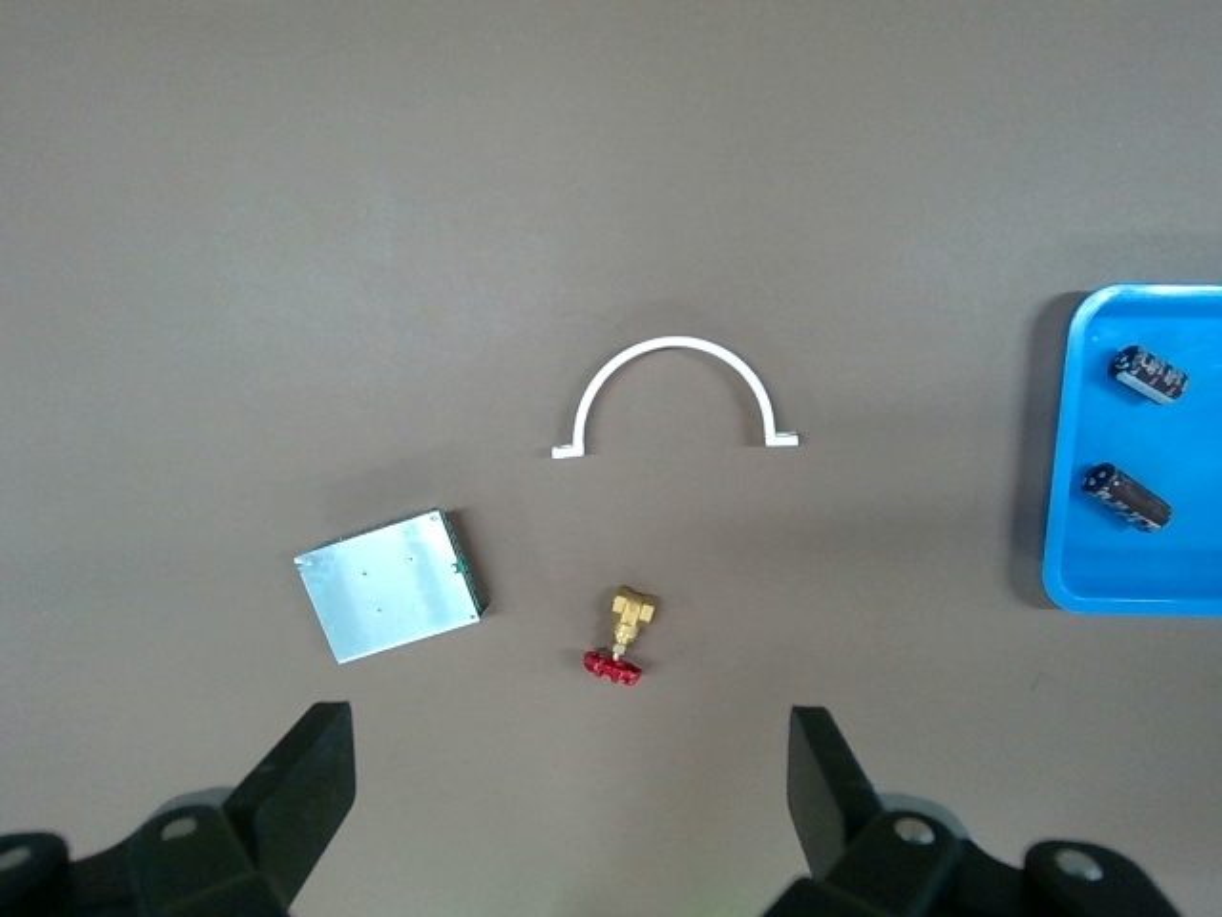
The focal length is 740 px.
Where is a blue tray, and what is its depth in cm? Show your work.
Position in the image: (1110, 568)
Endpoints: (1132, 285), (1132, 612)
Apparent size = 612 - 285 = 327 px
Physical size ~ 26.2 cm
Distance = focal length * physical size / apparent size = 740 * 26.2 / 327 = 59.3 cm
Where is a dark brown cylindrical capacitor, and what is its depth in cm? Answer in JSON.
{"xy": [1104, 482], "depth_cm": 59.1}
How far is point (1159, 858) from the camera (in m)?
0.671
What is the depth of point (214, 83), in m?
0.583
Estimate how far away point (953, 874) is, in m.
0.097
